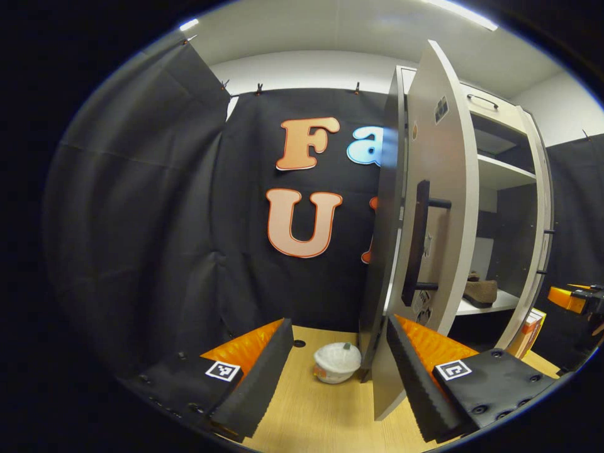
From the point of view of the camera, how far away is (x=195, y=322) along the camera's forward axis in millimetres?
705

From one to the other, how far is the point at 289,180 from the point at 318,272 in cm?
47.3

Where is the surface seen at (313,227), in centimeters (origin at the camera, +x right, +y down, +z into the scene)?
(4.8, 0.4, 83.8)

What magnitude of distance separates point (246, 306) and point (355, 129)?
1109 millimetres

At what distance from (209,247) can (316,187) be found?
57.1 cm

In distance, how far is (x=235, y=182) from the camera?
922 mm

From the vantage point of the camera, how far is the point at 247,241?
92.6 cm

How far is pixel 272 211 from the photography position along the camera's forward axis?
875mm

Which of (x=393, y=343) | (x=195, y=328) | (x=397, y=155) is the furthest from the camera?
(x=195, y=328)

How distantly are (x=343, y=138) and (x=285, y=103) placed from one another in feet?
1.44

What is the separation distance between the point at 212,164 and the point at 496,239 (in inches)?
52.28

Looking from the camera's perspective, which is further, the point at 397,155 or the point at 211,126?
the point at 211,126

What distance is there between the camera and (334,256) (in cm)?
83.0

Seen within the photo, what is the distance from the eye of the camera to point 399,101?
1.257 feet

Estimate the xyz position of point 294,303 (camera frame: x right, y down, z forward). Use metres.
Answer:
(-0.045, 0.406, 0.878)

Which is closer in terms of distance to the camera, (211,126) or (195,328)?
(195,328)

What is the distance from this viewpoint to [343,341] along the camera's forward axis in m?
0.71

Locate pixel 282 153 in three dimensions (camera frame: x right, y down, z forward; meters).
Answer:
(-0.102, -0.389, 0.892)

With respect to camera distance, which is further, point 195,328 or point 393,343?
point 195,328

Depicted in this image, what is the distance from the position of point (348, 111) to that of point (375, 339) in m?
1.10

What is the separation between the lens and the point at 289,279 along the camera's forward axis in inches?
34.47

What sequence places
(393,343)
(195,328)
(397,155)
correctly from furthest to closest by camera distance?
1. (195,328)
2. (397,155)
3. (393,343)

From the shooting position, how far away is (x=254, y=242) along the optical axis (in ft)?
3.00
